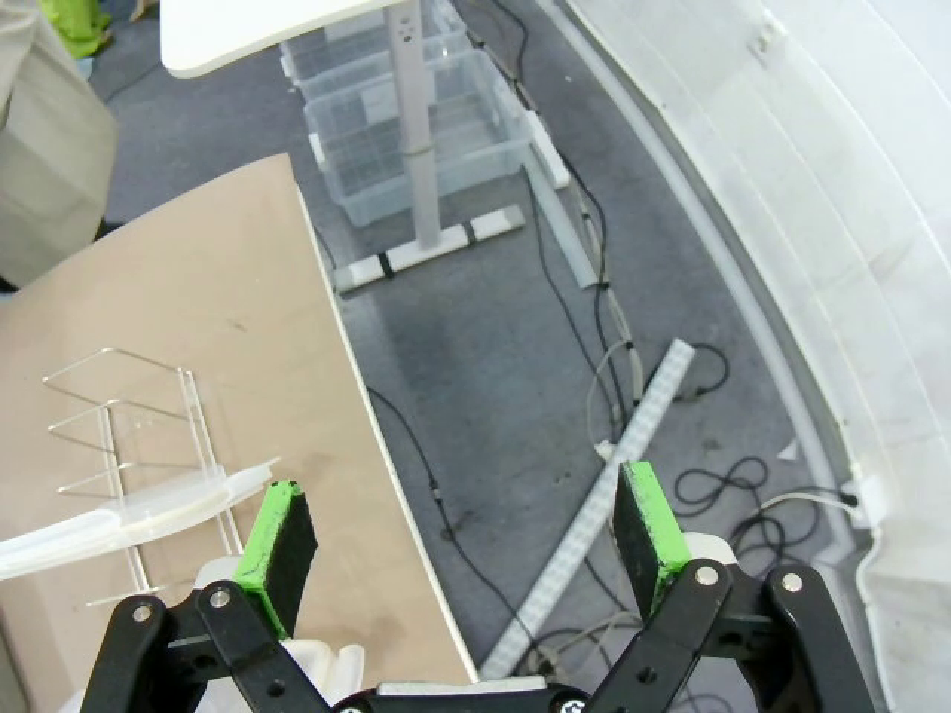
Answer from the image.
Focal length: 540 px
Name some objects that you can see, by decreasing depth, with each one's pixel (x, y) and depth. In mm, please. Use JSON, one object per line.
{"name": "clear plastic bin", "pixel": [320, 51], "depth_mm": 1512}
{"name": "clear plastic bin", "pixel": [480, 132], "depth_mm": 1480}
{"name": "clear plastic bin", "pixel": [439, 48], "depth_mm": 1436}
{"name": "black cable", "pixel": [749, 474], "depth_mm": 1258}
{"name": "white power strip", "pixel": [598, 505], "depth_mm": 1225}
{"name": "white wire rack", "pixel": [110, 482], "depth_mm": 349}

